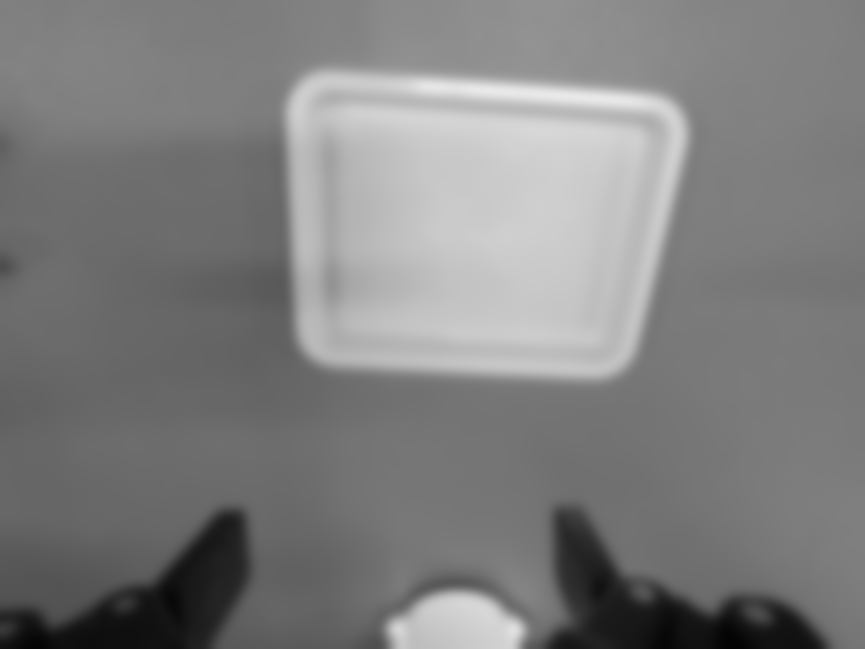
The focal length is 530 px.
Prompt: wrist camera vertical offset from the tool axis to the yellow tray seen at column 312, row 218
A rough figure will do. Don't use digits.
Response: Twelve centimetres up.

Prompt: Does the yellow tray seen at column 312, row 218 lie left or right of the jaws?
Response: Left.

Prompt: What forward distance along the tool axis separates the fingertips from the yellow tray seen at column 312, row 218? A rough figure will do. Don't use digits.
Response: Thirty-two centimetres.

